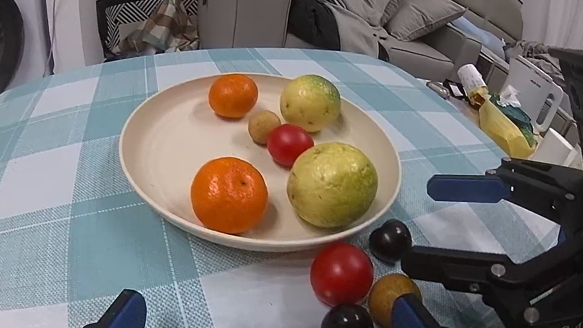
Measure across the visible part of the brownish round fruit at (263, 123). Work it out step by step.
Physical size ≈ 2.5 cm
Edges: (252, 138), (272, 112)
Size in the image = √((272 − 252)² + (138 − 112)²) = 33 px
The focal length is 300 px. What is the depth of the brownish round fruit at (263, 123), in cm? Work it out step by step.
Depth = focal length × physical size / size in the image = 300 × 2.5 / 33 = 22.7 cm
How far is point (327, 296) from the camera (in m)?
0.13
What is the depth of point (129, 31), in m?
1.20
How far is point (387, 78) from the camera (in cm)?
39.9
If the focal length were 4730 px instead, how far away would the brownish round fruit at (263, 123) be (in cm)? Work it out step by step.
Depth = focal length × physical size / size in the image = 4730 × 2.5 / 33 = 358.3 cm
